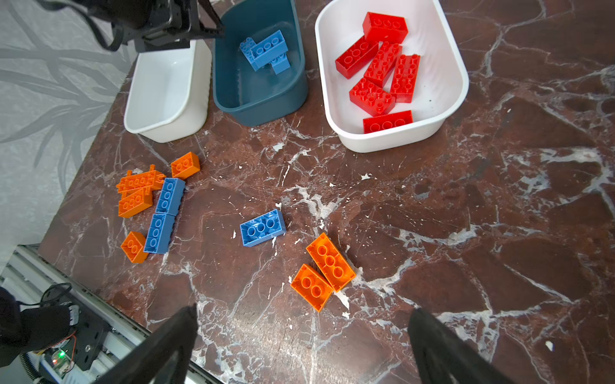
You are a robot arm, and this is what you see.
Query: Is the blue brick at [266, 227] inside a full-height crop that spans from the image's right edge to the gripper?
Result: no
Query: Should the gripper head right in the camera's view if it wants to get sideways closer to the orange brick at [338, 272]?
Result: yes
